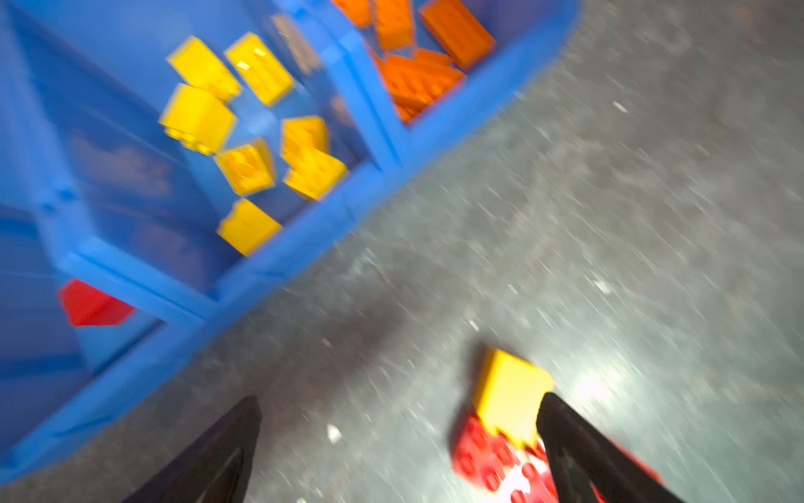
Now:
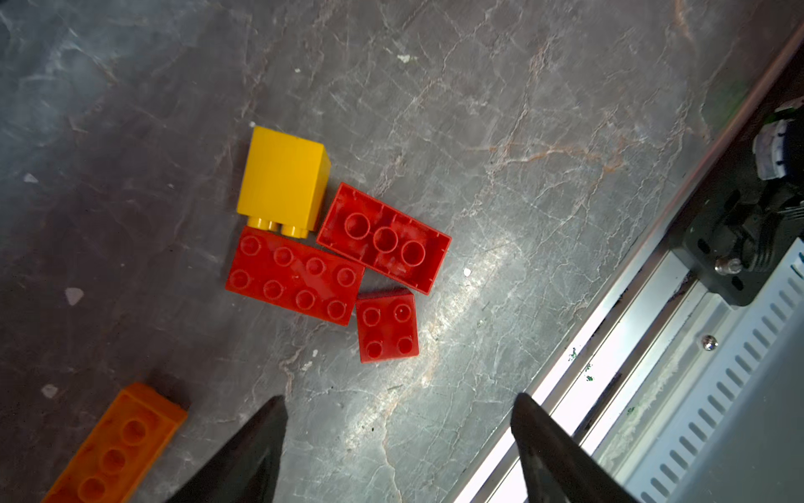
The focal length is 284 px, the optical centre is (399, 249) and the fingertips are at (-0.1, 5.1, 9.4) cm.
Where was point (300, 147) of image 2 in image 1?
[533, 375]
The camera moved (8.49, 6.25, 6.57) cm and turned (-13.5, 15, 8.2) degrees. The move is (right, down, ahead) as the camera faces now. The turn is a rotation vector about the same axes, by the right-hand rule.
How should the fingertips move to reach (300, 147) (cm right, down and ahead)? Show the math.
Same point in image 1: (533, 375)
Lens distortion: small
With the camera's turn undone = (533, 375) rotated by (13.5, -15, -8.2) degrees = (455, 282)
Shift in x = 455 − 300 = 155 px
Pixels from centre = 455 − 399 = 56 px
Depth = (focal length × move right − pixels from centre × move ahead) ÷ shift = (284 × 8.49 − 56 × 6.57) ÷ 155 = (2411.16 − 367.92) ÷ 155 = 2043.24 ÷ 155 = 13.2 cm
Right of the camera ≈ -4.6 cm
Down from the camera ≈ -4.4 cm
Offset = (right, down, depth) − fingertips = (-4.6, -4.4, 13.2) − (-0.1, 5.1, 9.4) = (-4.5, -9.5, 3.8) cm
Is that point where the fingertips would close? no
